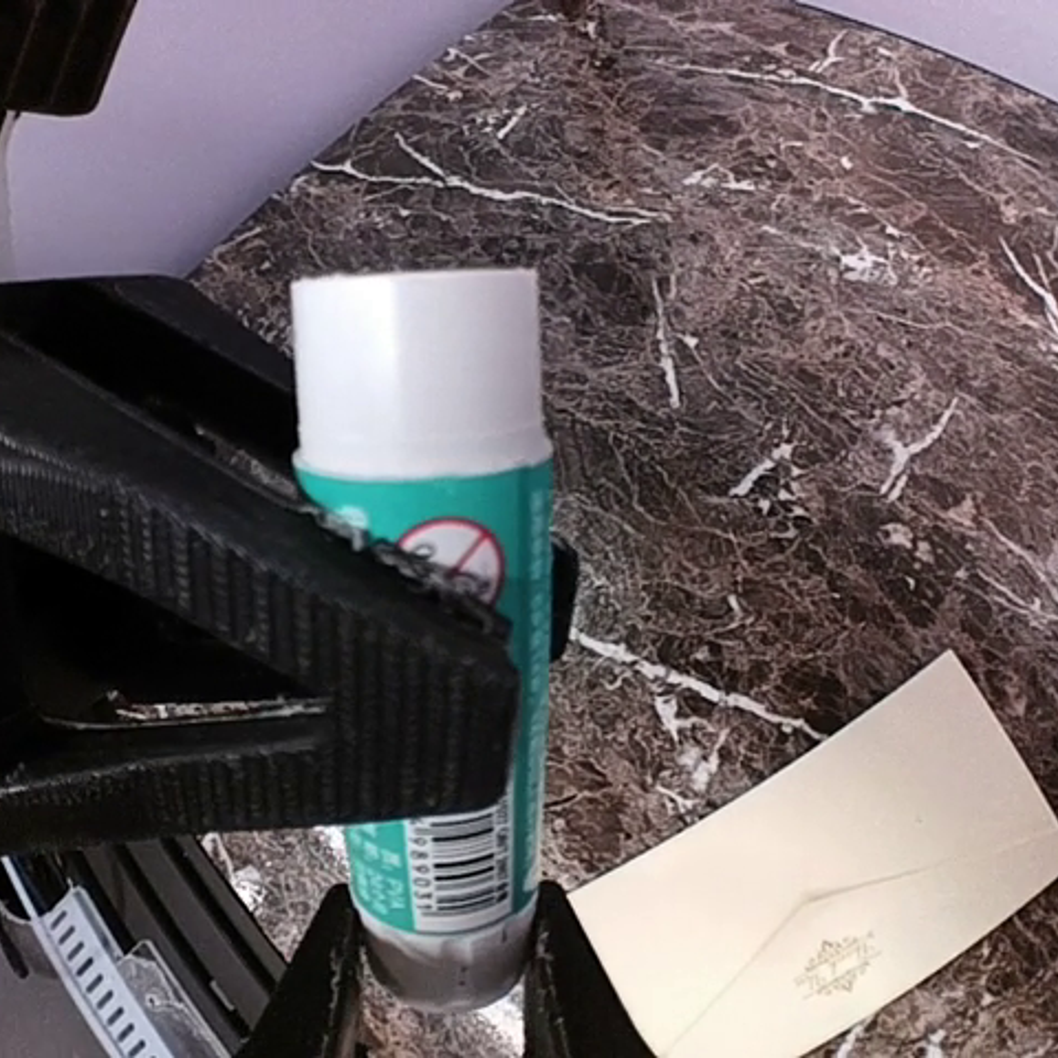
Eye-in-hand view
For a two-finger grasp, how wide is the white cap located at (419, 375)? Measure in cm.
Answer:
2.0
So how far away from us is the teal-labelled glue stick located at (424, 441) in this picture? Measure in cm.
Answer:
5.9
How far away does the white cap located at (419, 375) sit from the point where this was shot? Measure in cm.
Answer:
5.8
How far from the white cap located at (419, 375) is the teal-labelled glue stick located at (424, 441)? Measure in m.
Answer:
0.005
